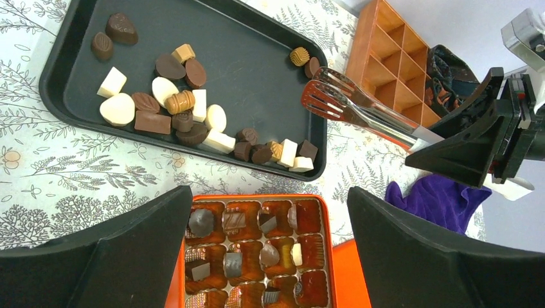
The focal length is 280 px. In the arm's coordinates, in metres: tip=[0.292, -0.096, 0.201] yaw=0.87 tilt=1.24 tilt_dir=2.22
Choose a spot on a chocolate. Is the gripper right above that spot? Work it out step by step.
Chocolate: at (121, 33)
Spot straight below the gripper: (178, 217)
Offset right in the picture ≈ -0.088 m
Offset up in the picture ≈ 0.194 m
Picture right, in the arm's axes = (cos(yaw), sin(yaw)) = (cos(0.87), sin(0.87)) = (0.645, 0.764)
Picture up, in the arm's axes = (-sin(yaw), cos(yaw)) = (-0.764, 0.645)
Move = offset right × picture right + offset up × picture up = -0.088 × (0.645, 0.764) + 0.194 × (-0.764, 0.645) = (-0.205, 0.058) m
Target = tip + move = (0.292, -0.096) + (-0.205, 0.058) = (0.087, -0.038) m
Length of the move = √((-0.205)² + 0.058²) = 0.213 m
Lined up (within 0.02 m)? 0.213 ≥ 0.02, so no
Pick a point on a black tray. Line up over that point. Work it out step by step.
Black tray: at (243, 44)
Spot straight below the gripper: (178, 217)
Offset right in the picture ≈ 0.065 m
Offset up in the picture ≈ 0.253 m
Picture right, in the arm's axes = (cos(yaw), sin(yaw)) = (cos(0.87), sin(0.87)) = (0.645, 0.764)
Picture up, in the arm's axes = (-sin(yaw), cos(yaw)) = (-0.764, 0.645)
Move = offset right × picture right + offset up × picture up = 0.065 × (0.645, 0.764) + 0.253 × (-0.764, 0.645) = (-0.151, 0.213) m
Target = tip + move = (0.292, -0.096) + (-0.151, 0.213) = (0.141, 0.117) m
Length of the move = √((-0.151)² + 0.213²) = 0.261 m
Lined up before moving (within 0.02 m)? 0.261 ≥ 0.02, so no
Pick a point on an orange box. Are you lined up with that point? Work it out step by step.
Orange box: at (177, 291)
Spot straight below the gripper: (178, 217)
Offset right in the picture ≈ -0.007 m
Offset up in the picture ≈ -0.069 m
Picture right, in the arm's axes = (cos(yaw), sin(yaw)) = (cos(0.87), sin(0.87)) = (0.645, 0.764)
Picture up, in the arm's axes = (-sin(yaw), cos(yaw)) = (-0.764, 0.645)
Move = offset right × picture right + offset up × picture up = -0.007 × (0.645, 0.764) + (-0.069) × (-0.764, 0.645) = (0.048, -0.050) m
Target = tip + move = (0.292, -0.096) + (0.048, -0.050) = (0.340, -0.146) m
Length of the move = √(0.048² + (-0.050)²) = 0.069 m
Lined up (within 0.02 m)? 0.069 ≥ 0.02, so no
